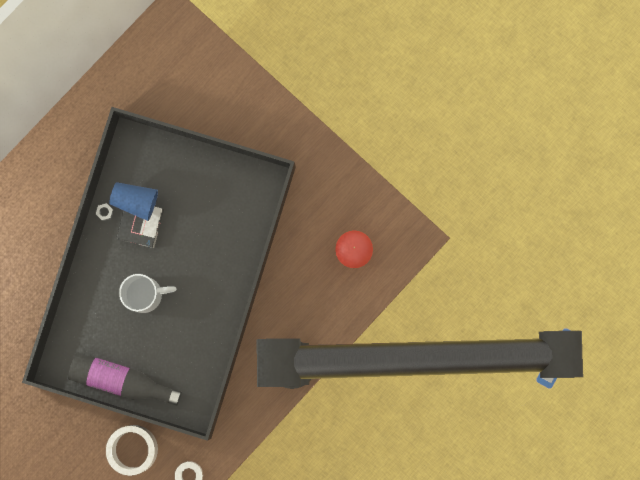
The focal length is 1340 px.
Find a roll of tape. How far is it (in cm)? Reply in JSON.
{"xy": [113, 455], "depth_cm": 275.8}
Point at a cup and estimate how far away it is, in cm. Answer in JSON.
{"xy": [134, 199], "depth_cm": 274.9}
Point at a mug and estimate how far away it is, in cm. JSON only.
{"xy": [142, 293], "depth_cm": 281.9}
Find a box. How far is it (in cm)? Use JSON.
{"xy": [140, 228], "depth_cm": 280.9}
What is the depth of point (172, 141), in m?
2.855
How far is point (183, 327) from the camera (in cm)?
281.5
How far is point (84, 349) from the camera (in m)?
2.814
